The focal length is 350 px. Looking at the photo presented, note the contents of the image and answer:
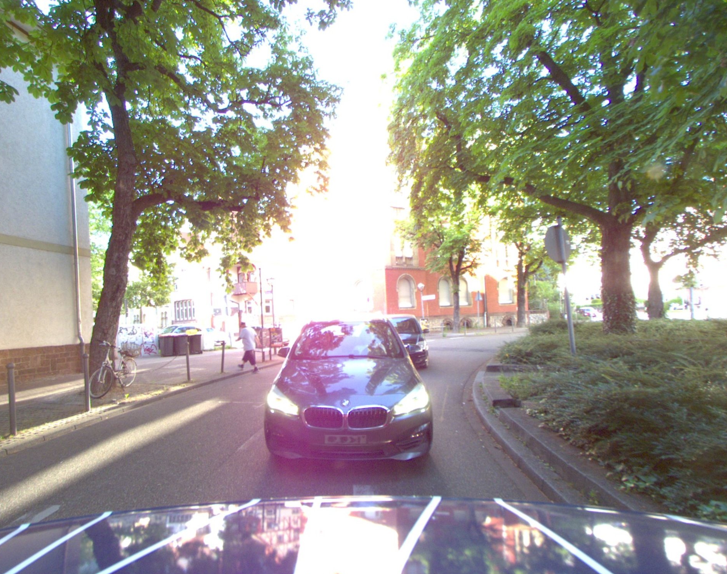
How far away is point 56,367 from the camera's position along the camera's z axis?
9.09 metres

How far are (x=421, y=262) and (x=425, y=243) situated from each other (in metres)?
3.89

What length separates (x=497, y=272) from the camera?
3357cm

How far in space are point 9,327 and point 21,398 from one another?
229cm

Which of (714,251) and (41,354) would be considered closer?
(41,354)

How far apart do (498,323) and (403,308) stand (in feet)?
33.8

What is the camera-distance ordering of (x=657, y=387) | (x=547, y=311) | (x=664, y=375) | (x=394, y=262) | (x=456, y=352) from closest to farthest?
(x=657, y=387), (x=664, y=375), (x=456, y=352), (x=394, y=262), (x=547, y=311)

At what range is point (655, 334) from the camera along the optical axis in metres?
11.6

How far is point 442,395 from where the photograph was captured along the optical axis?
24.1 ft

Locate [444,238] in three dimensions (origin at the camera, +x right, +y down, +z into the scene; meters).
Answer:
(5.52, -3.33, 26.08)

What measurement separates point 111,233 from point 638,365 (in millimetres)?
9513

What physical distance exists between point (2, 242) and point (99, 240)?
23.8 meters

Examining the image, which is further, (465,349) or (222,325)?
(222,325)

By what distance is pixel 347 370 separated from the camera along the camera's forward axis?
4.08 meters

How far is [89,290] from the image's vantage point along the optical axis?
10.4 metres

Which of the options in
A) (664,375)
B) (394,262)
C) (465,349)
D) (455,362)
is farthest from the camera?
(394,262)

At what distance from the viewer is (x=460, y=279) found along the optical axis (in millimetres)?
27551

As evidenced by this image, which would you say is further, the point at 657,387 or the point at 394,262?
the point at 394,262

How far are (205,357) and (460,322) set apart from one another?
18646 millimetres

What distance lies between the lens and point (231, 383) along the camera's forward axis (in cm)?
932

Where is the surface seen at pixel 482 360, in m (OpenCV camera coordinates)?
(4.08, 2.59, 12.64)

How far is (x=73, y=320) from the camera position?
32.1 ft

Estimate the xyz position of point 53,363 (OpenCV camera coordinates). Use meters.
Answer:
(-9.01, 2.19, 8.99)
